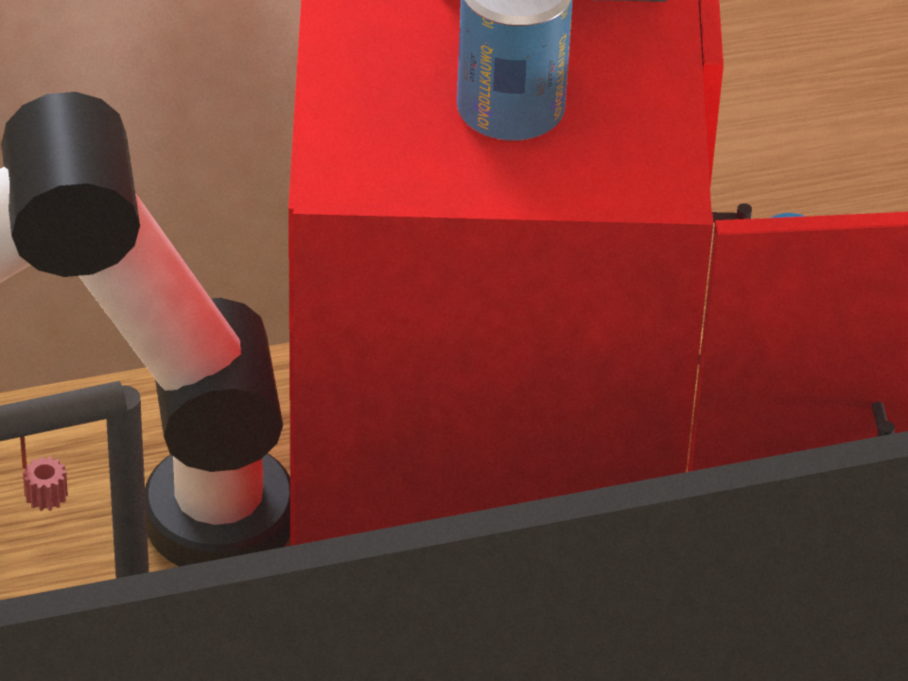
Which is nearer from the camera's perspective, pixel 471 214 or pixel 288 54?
pixel 471 214

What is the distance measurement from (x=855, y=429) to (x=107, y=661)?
63.2 centimetres

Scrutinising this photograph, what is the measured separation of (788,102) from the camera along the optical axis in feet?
13.68

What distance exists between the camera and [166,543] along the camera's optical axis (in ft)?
9.04

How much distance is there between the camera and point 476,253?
7.739ft

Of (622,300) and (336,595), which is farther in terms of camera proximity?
(622,300)

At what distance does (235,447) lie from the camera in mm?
2675

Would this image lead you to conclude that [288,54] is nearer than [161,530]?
No

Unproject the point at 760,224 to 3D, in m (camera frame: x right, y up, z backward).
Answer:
(0.203, 0.077, -2.341)

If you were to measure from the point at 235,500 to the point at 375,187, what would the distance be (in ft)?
1.51

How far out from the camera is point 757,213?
403.2 cm

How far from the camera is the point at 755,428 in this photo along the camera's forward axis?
2.47 metres

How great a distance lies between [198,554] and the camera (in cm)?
274.5

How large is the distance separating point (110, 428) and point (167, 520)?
0.38 m

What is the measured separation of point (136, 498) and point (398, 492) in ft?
0.66

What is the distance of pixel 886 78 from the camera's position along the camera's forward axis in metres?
4.21

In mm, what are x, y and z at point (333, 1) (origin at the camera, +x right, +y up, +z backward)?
(-85, 239, -2491)
